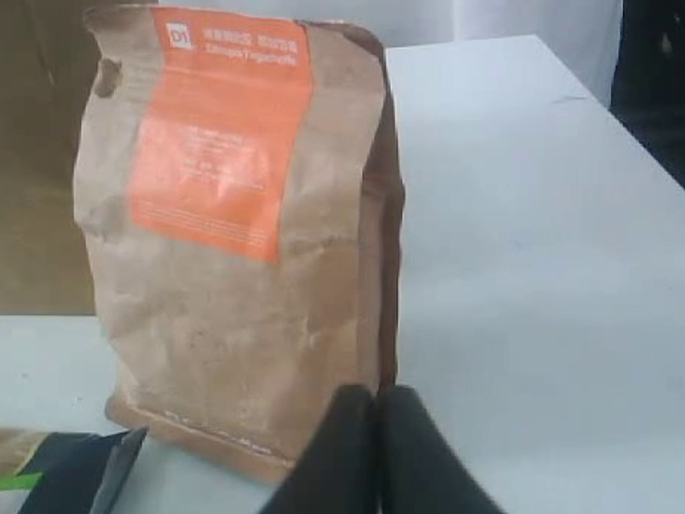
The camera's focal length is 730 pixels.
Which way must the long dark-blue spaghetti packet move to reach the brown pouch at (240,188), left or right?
right
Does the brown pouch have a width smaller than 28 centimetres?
yep
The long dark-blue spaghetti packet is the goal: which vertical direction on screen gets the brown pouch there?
down
